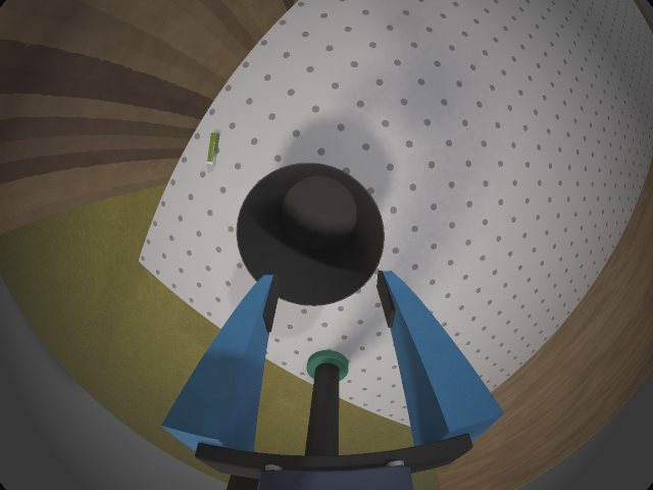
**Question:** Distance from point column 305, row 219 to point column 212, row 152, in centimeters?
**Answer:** 19.3

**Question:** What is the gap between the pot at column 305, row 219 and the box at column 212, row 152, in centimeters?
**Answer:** 12.8

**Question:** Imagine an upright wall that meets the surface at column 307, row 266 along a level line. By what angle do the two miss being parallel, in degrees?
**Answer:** 10

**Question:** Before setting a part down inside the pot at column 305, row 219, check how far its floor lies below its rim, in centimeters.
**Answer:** 14.0

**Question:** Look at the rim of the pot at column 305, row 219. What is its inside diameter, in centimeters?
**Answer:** 15.9

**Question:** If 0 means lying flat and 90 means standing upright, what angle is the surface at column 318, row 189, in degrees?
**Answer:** 0

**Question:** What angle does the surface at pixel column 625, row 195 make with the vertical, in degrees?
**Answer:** 90

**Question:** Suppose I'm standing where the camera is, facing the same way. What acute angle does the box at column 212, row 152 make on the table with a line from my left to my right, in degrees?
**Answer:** 79

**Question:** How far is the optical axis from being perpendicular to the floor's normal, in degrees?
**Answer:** 71

